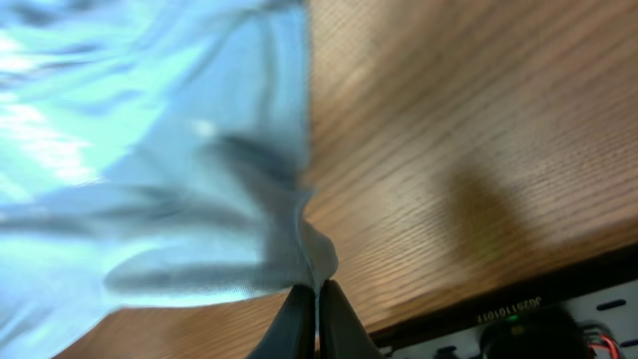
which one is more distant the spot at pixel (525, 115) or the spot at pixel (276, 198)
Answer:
The spot at pixel (276, 198).
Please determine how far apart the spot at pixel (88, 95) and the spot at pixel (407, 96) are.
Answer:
8.7 inches.
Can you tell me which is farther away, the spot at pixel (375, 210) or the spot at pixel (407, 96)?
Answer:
The spot at pixel (375, 210).
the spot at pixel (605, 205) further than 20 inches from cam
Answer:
No.
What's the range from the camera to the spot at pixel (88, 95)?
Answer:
9.1 inches.
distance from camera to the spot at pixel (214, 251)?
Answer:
10.4 inches.
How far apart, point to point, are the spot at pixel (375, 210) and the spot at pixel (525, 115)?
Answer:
4.3 inches.
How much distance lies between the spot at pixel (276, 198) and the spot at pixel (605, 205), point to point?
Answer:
8.4 inches.
